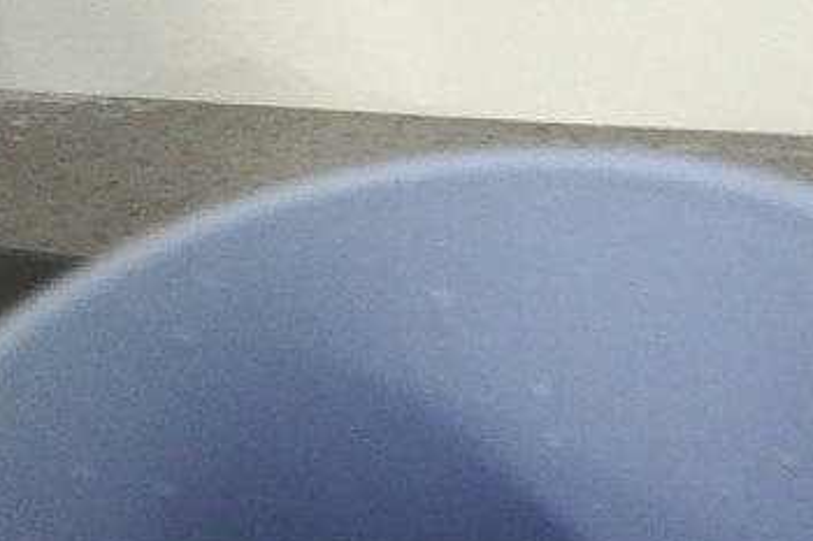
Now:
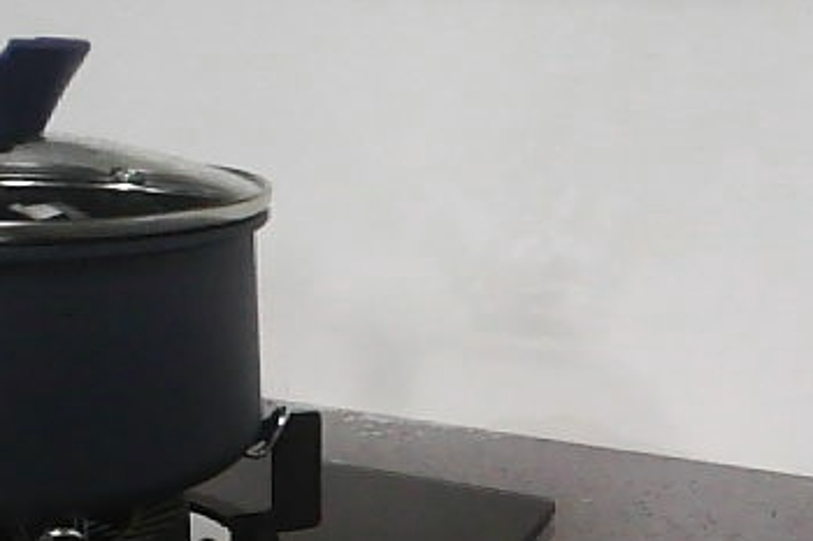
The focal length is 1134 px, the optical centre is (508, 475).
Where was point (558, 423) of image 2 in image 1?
[258, 76]
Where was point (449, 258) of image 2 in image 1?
out of view
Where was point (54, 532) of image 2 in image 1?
out of view
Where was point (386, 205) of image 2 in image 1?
out of view
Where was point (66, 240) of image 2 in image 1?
out of view
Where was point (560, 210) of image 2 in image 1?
out of view
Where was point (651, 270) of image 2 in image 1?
out of view
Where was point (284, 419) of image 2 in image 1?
out of view
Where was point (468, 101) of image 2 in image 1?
out of view
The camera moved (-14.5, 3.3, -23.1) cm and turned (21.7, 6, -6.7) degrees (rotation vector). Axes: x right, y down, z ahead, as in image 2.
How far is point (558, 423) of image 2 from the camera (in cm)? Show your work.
Same point in image 1: (258, 76)
Lens distortion: small
Corrected for the turn = (258, 76) rotated by (-21.7, -6, 6.7) degrees = (171, 484)
Shift in x = 171 - 558 = -387 px
Pixels from centre = 171 - 508 = -337 px
Depth = (focal length * move right - pixels from centre * move ahead) / shift = (1134 * (-14.5) - (-337) * (-23.1)) / (-387) = (-16443 - 7784.7) / (-387) = -24227.7 / (-387) = 62.6 cm
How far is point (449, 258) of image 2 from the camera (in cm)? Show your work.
Same point in image 1: out of view, so can't triangulate
Depth by eye ~ 61.5 cm
